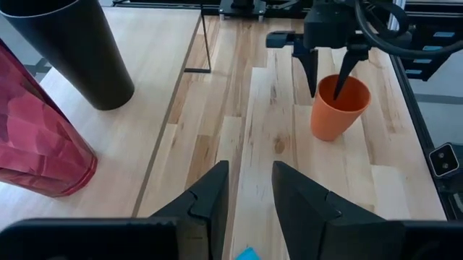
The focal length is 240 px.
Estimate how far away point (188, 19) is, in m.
0.401
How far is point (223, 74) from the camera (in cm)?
53.6
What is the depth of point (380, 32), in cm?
26.1
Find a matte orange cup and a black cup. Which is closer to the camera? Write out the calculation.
Matte orange cup: pixel (335, 113), depth ≈ 35.4 cm
Black cup: pixel (63, 25), depth ≈ 19.6 cm
Depths: 19.6 < 35.4
Answer: black cup
